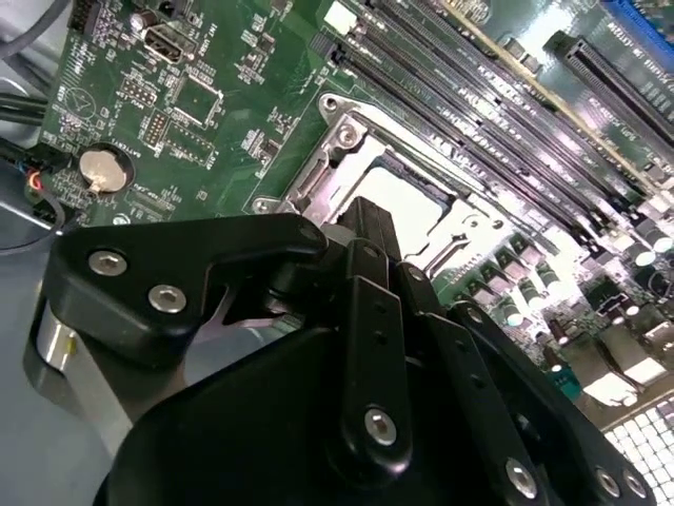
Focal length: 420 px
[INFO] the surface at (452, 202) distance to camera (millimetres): 185
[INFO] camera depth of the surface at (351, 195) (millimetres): 182
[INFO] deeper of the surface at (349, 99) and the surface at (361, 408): surface at (349, 99)
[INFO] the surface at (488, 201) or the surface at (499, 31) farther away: surface at (488, 201)
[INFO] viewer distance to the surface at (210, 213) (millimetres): 198
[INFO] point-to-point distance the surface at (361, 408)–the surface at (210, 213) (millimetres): 153
